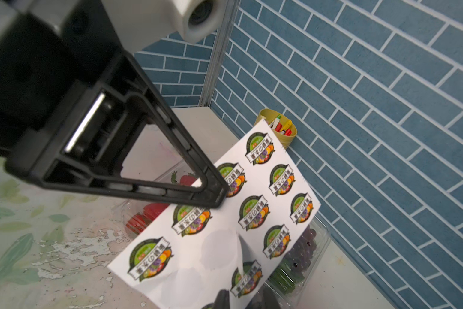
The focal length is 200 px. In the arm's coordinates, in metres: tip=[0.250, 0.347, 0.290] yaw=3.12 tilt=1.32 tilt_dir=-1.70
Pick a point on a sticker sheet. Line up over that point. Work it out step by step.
Sticker sheet: pixel (202, 251)
Going straight down, the gripper lands: below the image
Offset right in the image ≈ -0.018 m
Offset up in the image ≈ 0.029 m
Image right, in the arm's axes = (cos(yaw), sin(yaw)) = (cos(3.12), sin(3.12)) = (-1.000, 0.022)
Image up, in the arm's axes = (-sin(yaw), cos(yaw)) = (-0.022, -1.000)
Move = offset right × image right + offset up × image up = -0.018 × (-1.000, 0.022) + 0.029 × (-0.022, -1.000) = (0.017, -0.029) m
Target = tip + move = (0.250, 0.347) + (0.017, -0.029) = (0.267, 0.318) m
Distance to move = √(0.017² + (-0.029)²) = 0.034 m
Lined up before the move (within 0.02 m)? 0.034 ≥ 0.02, so no
